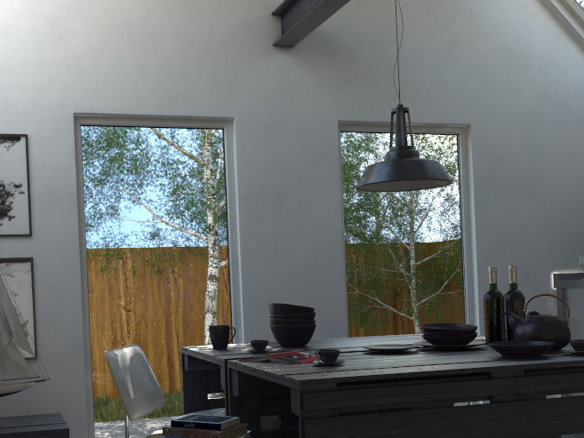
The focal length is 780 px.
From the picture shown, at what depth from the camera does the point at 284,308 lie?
361cm

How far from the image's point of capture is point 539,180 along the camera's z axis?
5.64m

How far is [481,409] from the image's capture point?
2.60 meters

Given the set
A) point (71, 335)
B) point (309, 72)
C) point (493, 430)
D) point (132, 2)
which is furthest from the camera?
point (309, 72)

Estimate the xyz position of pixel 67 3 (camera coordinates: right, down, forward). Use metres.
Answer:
(-1.30, -1.25, 4.54)

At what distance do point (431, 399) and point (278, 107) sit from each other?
2799 mm

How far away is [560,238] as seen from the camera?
566 cm

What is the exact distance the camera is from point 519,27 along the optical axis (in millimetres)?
5684

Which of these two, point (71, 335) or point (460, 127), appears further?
point (460, 127)

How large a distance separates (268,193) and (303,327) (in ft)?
4.73

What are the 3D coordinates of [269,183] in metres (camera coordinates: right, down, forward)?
(-0.14, -0.22, 4.90)

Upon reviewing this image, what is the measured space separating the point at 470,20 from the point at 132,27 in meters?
2.32

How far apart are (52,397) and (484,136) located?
3.33 meters

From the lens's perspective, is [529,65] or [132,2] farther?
[529,65]

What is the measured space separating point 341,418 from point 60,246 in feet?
8.24

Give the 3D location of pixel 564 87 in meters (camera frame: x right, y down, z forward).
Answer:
(1.91, -0.91, 5.78)

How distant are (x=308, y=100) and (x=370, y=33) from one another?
639 mm

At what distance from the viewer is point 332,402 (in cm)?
241

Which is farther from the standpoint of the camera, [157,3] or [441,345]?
[157,3]

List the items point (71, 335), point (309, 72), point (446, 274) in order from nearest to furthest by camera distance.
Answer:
point (71, 335), point (309, 72), point (446, 274)

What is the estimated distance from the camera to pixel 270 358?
297 centimetres

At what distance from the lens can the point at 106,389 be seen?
4.49 meters

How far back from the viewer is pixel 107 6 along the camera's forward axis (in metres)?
4.62
